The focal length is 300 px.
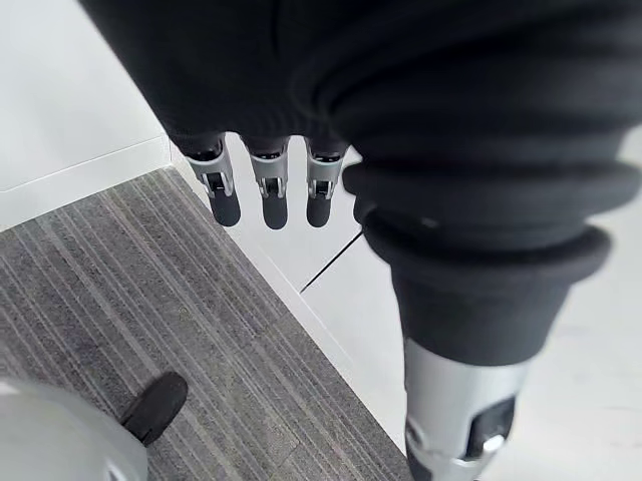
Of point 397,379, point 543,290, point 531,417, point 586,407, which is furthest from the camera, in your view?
point 397,379

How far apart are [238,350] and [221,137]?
58.7cm

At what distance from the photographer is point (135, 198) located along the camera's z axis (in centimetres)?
65.4

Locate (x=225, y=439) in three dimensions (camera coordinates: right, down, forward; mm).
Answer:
(-192, 361, 565)

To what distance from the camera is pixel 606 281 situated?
20.6 cm

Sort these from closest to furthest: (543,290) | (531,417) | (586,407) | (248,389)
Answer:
(543,290) → (586,407) → (531,417) → (248,389)

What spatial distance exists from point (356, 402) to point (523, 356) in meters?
0.68

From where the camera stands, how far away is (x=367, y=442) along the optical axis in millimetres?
648

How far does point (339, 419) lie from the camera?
2.118ft

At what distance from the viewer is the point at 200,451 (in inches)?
21.53

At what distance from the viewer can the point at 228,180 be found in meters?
0.15

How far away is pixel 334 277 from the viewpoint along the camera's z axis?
47.8 cm

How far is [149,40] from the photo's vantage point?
6.2cm

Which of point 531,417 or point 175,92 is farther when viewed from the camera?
point 531,417

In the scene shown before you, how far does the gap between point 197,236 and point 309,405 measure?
434 millimetres

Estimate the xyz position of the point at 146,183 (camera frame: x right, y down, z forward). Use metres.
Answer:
(-0.398, -0.135, 0.671)

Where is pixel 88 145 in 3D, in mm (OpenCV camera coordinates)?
(-393, -163, 502)

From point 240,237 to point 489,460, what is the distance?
2.089ft

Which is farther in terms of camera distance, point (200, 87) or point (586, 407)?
point (586, 407)

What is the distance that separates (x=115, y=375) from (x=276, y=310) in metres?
0.31

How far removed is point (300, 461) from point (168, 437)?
0.25 metres

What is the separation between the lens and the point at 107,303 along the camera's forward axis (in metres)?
0.58
